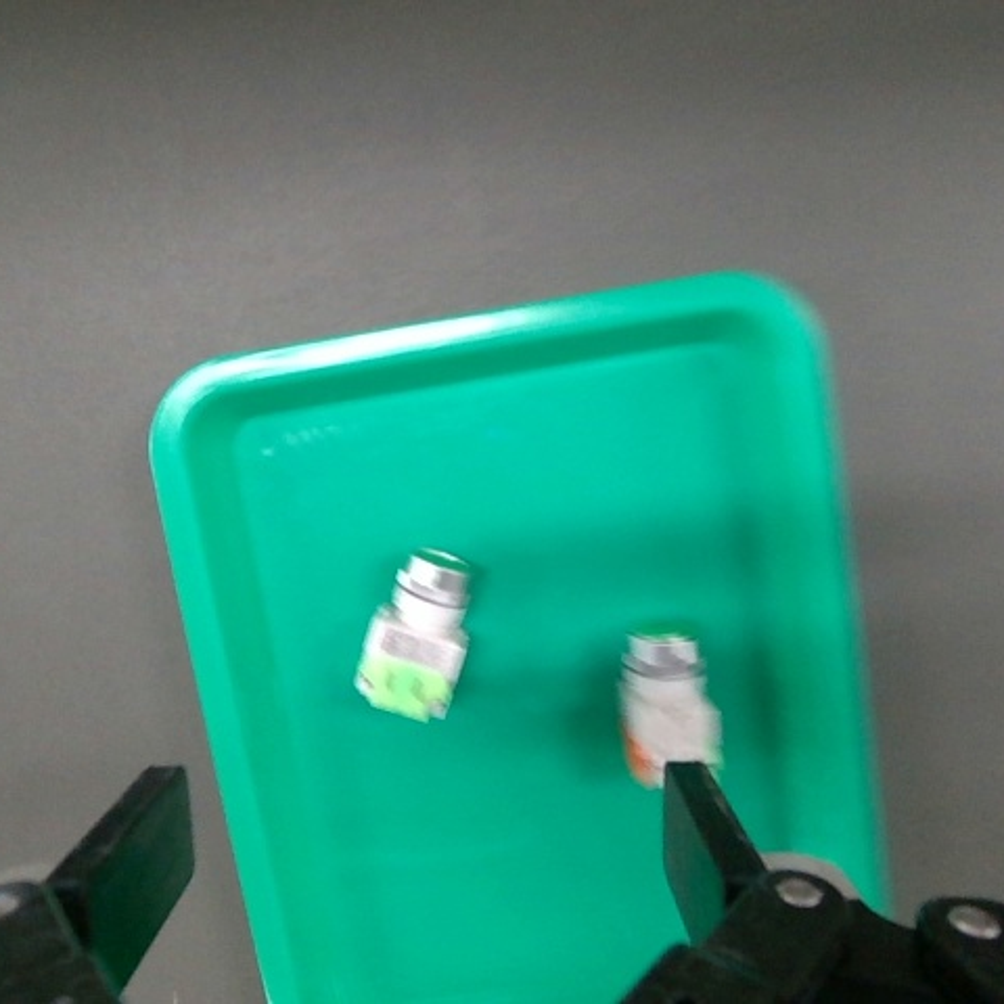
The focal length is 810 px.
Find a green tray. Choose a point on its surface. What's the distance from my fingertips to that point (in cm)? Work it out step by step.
Where the fingertips would meet: pixel (430, 817), depth ≈ 16.4 cm
Green tray: pixel (517, 505), depth ≈ 35.0 cm
Ahead = object depth - fingertip depth = 35.0 - 16.4 = 18.6 cm
Right of the fingertips ≈ 2.6 cm
Down from the fingertips ≈ -6.5 cm
Total distance = sqrt(ahead^2 + right^2 + down^2) = sqrt(18.6^2 + 2.6^2 + (-6.5)^2) = 19.9 cm
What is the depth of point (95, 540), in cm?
35.6
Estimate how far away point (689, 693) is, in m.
0.324
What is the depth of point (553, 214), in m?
0.335
